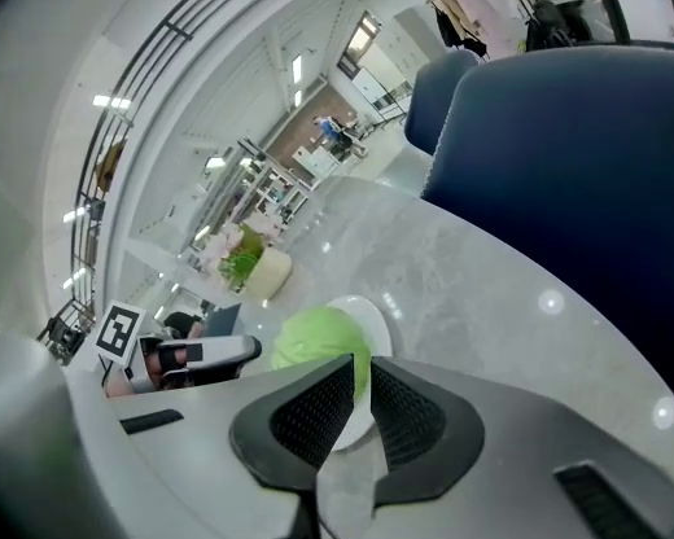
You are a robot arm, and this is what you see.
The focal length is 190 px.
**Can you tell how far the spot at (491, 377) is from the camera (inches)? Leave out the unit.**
3.4

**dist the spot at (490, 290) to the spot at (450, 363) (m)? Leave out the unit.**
0.057

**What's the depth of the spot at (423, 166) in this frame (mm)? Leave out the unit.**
1984

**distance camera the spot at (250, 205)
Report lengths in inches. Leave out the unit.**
99.1

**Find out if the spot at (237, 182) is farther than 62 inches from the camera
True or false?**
True

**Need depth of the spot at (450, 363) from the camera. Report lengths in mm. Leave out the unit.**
111

